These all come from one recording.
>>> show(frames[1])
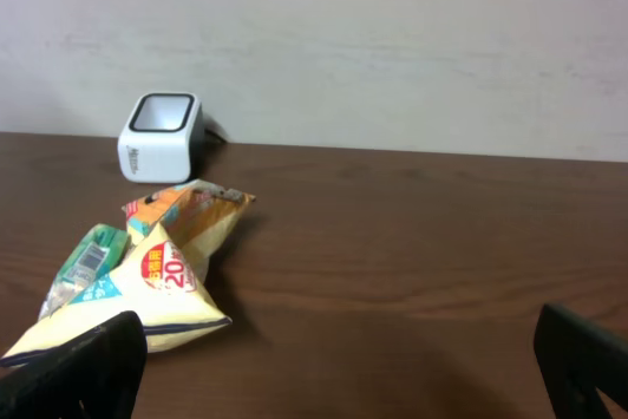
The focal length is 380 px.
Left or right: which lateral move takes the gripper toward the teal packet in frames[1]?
left
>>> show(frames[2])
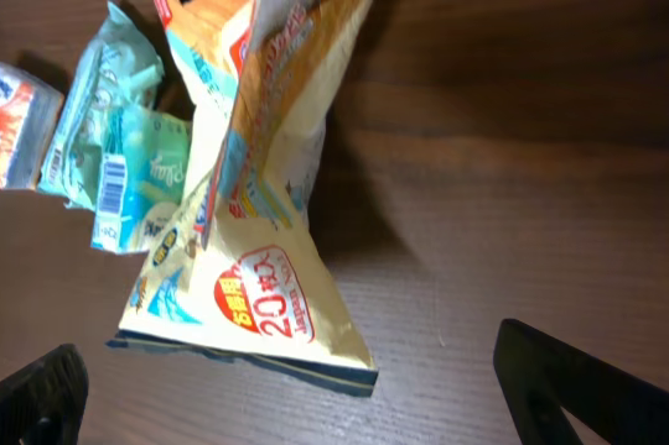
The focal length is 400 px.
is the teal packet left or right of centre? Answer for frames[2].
left
